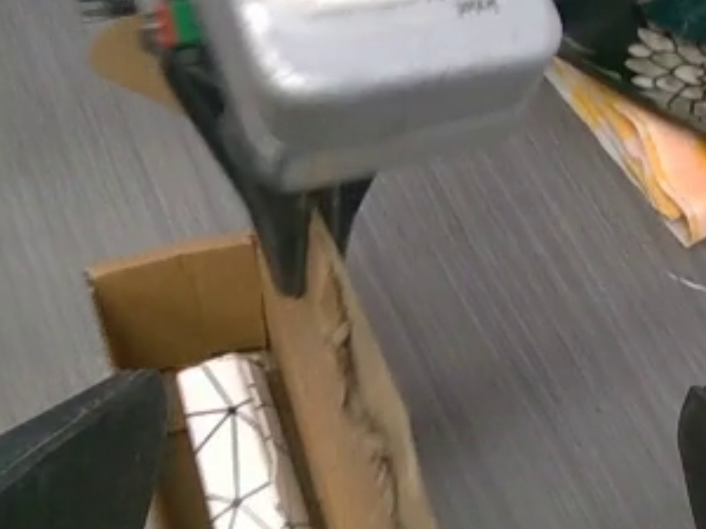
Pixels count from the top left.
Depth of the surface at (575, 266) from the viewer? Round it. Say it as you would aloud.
Forty-eight centimetres
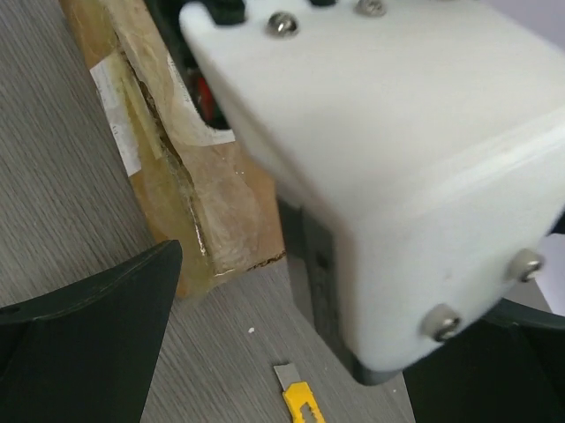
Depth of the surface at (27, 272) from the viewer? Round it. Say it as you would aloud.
Twenty centimetres
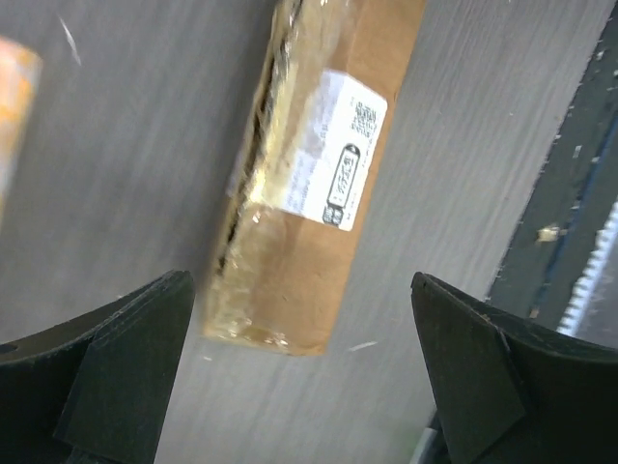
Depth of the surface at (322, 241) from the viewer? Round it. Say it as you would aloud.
Twenty centimetres
